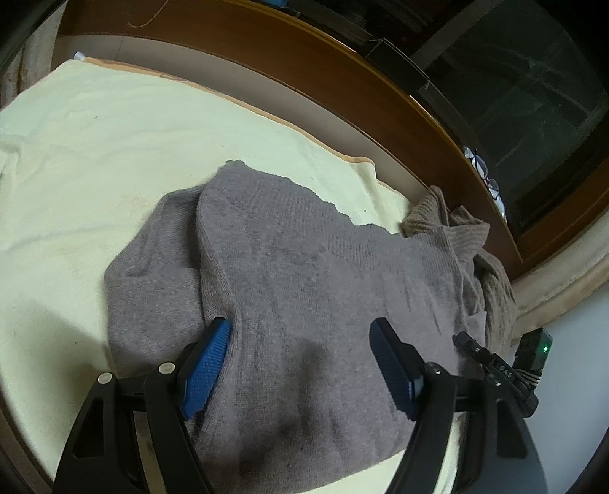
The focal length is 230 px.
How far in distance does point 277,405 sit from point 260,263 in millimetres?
95

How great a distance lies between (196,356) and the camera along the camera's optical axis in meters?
0.085

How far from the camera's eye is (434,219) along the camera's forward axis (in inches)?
14.25

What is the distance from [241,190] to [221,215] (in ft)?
0.112

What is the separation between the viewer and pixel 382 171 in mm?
399

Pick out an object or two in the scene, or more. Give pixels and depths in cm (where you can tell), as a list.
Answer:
- grey-mauve knit sweater (297,288): 17.0 cm
- curved wooden headboard (304,76): 28.0 cm
- pale yellow blanket (95,151)

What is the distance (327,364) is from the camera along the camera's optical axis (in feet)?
0.486

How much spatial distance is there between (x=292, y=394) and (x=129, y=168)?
0.717ft

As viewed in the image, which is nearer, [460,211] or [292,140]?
[292,140]

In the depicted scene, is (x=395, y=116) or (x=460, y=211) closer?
(x=395, y=116)

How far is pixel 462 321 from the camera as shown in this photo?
27.9 centimetres

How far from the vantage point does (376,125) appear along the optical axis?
334mm

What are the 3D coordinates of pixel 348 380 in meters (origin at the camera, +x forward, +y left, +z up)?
(0.149, -0.035, -0.089)

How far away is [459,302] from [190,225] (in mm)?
353

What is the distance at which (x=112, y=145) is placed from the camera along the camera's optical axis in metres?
0.153

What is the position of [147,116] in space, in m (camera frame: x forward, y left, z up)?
(0.192, 0.175, 0.161)

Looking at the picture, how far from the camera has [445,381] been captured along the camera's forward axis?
6.2cm

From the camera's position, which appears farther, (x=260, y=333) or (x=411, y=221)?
(x=411, y=221)
